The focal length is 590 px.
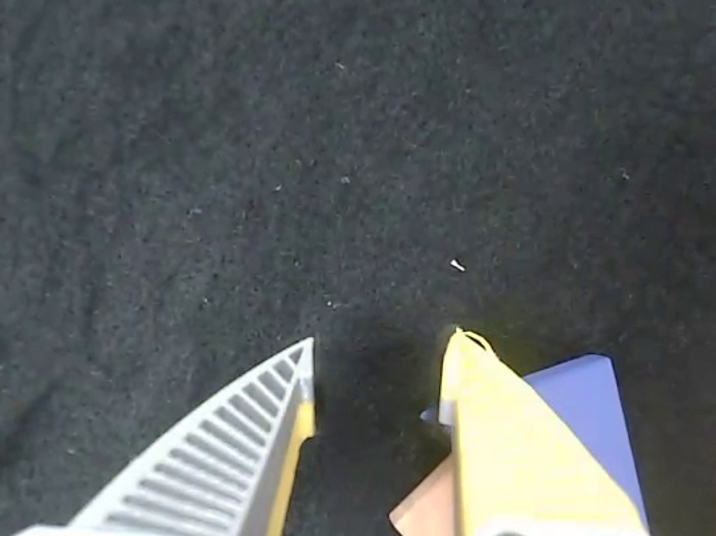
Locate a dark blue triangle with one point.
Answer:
(592, 412)

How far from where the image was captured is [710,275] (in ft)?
0.496

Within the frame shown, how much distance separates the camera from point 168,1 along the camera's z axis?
0.147 metres

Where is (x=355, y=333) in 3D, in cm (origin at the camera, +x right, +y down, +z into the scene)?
(-0.1, 1.6, 14.7)

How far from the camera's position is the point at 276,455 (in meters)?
0.098

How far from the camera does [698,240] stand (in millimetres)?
151

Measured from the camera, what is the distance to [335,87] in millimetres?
148

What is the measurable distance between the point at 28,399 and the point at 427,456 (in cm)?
9.7

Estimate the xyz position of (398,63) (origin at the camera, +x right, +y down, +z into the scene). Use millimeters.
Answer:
(10, -51, 149)

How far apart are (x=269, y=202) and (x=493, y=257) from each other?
2.26 inches

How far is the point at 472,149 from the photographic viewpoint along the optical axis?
0.150 meters

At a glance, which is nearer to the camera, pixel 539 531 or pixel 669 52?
pixel 539 531

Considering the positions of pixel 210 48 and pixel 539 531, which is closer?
pixel 539 531

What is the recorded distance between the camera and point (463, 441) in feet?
0.317

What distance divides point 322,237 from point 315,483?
6.1 cm

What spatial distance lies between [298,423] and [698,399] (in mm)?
104

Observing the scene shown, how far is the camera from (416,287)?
0.486ft
